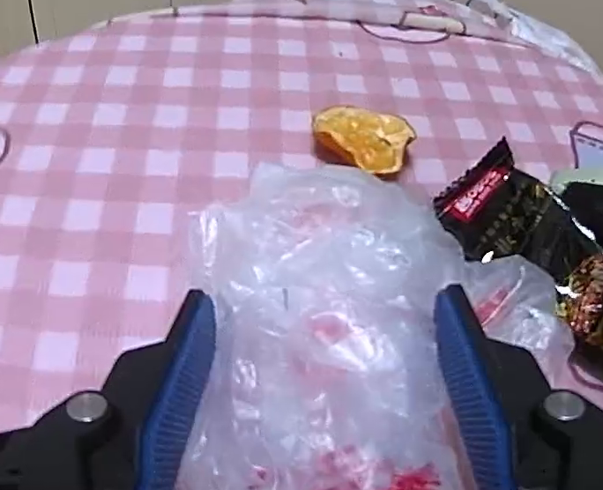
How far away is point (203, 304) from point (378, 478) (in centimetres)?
5.2

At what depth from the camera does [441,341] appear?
115mm

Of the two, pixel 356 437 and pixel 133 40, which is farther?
pixel 133 40

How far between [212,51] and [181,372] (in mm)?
170

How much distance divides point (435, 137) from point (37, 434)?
0.180m

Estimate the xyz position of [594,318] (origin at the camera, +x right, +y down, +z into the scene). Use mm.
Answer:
(89, 25, 149)

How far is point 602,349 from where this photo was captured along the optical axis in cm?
15.6

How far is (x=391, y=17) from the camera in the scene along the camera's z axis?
9.87 inches

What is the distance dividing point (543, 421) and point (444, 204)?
10.6 cm

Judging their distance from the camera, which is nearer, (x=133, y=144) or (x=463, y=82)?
(x=133, y=144)

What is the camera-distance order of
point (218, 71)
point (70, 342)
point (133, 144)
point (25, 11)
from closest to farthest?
point (70, 342) < point (133, 144) < point (218, 71) < point (25, 11)

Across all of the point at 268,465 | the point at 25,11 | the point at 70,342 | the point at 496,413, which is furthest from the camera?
the point at 25,11

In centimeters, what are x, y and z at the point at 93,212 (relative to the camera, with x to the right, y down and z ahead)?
(-6.8, -0.9, 17.0)

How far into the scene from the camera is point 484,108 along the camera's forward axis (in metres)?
0.224

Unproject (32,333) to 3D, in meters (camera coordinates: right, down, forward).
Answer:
(-0.077, 0.028, 0.142)

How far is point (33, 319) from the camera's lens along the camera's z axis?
145 mm

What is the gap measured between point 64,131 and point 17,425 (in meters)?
0.111

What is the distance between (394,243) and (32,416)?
10.8 centimetres

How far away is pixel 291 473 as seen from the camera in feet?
0.343

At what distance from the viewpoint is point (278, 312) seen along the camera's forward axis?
0.414ft

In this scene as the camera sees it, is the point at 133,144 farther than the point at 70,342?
Yes

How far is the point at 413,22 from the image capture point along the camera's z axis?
0.830 feet

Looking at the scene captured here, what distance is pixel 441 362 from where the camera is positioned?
116 millimetres
